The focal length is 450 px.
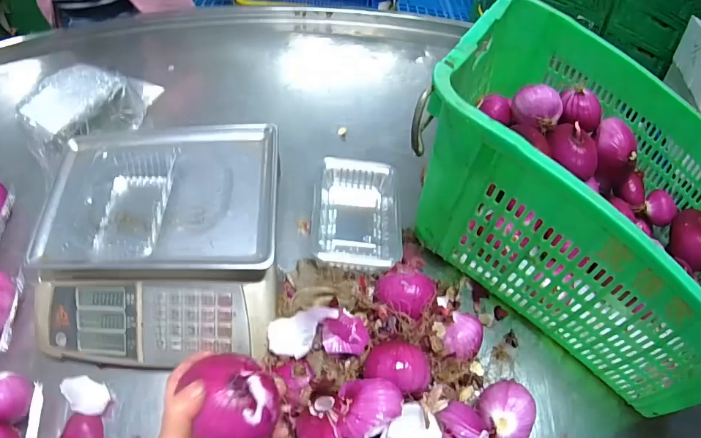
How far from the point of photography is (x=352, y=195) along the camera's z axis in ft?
2.36

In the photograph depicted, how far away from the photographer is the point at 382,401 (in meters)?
0.45

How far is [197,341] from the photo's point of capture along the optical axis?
0.52 meters

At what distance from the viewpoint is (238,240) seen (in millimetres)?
540

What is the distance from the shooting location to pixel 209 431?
277 millimetres

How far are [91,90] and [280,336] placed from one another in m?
0.53

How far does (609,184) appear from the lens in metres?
0.72

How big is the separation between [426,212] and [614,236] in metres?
0.28

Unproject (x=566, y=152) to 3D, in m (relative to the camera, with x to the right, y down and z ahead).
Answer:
(0.349, -0.118, 0.657)

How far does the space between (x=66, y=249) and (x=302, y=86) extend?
0.58 metres

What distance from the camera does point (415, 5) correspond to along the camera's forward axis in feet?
8.15

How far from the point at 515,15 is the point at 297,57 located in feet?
1.66

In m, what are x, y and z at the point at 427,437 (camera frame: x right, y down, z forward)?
(0.093, 0.225, 0.439)

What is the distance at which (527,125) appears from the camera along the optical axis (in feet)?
2.26

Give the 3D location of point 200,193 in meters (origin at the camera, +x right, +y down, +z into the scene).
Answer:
(-0.197, -0.036, 0.577)

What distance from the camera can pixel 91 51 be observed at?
1.00 m
